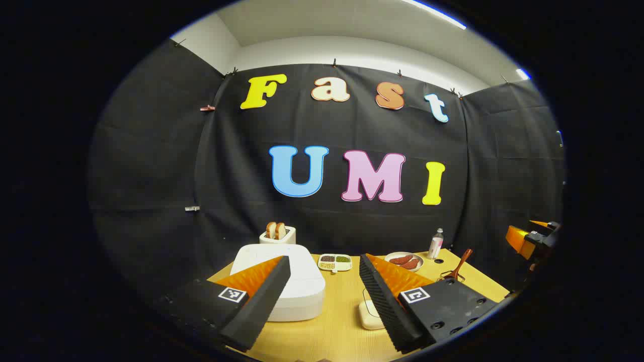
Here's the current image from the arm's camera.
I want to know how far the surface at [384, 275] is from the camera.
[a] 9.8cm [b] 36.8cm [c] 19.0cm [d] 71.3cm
a
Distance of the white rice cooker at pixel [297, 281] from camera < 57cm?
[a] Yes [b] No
a
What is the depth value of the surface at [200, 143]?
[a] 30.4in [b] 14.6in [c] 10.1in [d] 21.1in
a
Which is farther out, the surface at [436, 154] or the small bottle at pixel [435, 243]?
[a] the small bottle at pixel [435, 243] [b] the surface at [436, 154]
b
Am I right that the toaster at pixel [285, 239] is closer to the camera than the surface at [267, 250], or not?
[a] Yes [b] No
b
